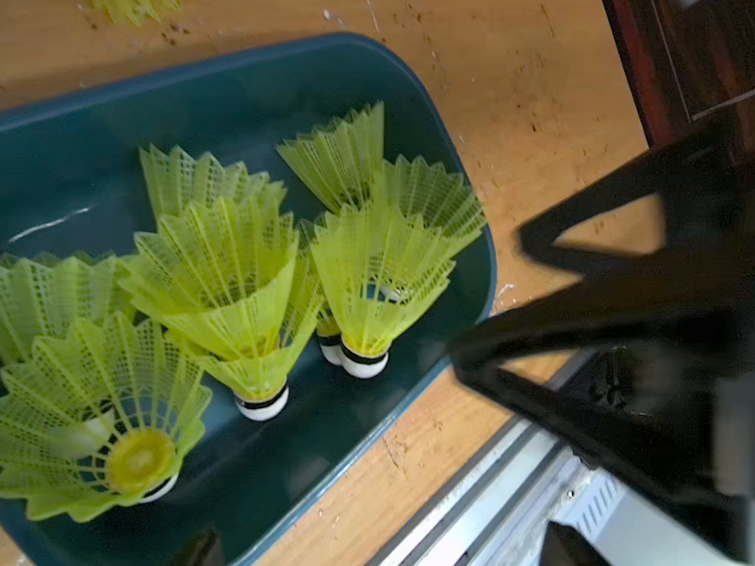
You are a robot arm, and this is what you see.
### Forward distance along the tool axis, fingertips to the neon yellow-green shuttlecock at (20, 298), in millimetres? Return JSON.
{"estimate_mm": 67}

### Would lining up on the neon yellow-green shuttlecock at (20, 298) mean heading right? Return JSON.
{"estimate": false}

